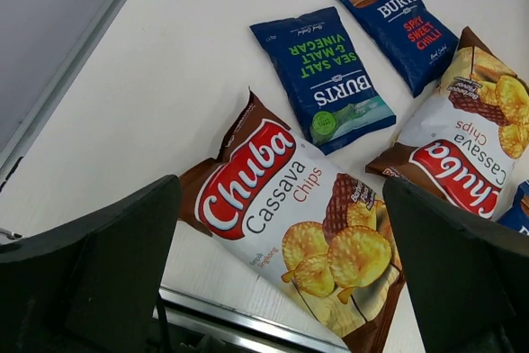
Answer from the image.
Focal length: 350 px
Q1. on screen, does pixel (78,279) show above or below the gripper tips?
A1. Below.

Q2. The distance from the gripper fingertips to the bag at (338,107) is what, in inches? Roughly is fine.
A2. 12 inches.

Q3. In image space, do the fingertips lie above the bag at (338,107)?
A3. No.

